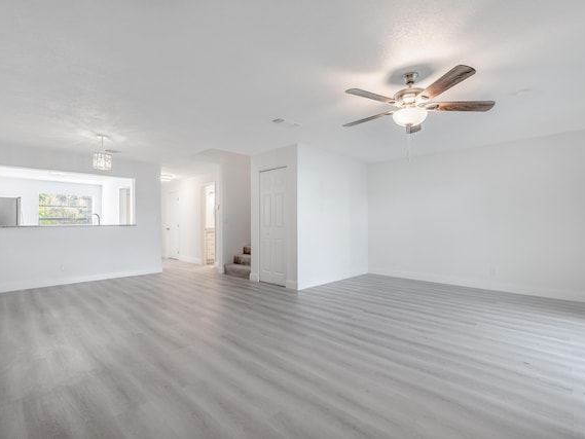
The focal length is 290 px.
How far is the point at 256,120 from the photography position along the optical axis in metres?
3.92

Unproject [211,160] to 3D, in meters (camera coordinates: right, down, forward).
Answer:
(-1.85, -1.34, 6.73)

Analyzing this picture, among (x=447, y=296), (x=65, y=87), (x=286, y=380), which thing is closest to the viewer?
(x=286, y=380)

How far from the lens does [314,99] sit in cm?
320

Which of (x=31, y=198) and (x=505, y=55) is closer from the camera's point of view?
(x=505, y=55)

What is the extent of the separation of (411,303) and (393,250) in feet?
7.51

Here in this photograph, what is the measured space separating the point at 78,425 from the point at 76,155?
571cm

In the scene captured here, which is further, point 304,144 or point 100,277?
point 100,277

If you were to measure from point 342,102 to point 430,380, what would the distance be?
9.20ft

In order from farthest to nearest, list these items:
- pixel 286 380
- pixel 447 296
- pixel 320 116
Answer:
pixel 447 296 → pixel 320 116 → pixel 286 380

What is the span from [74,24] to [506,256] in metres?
6.22

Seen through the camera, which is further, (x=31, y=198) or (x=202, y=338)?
(x=31, y=198)

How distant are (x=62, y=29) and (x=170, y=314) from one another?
121 inches

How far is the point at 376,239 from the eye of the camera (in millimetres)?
6600

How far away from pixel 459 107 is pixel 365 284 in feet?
11.9

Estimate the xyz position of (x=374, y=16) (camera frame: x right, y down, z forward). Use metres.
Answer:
(0.55, -1.34, 1.91)

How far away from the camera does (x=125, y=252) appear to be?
649 cm

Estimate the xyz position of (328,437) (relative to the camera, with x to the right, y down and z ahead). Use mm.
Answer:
(199, 1193, 1589)

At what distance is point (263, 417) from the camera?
1.77 metres

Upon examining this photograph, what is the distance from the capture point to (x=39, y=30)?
2.09 meters

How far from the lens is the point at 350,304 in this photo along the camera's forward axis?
4.15 metres

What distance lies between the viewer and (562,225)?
440 centimetres

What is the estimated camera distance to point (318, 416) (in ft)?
5.79
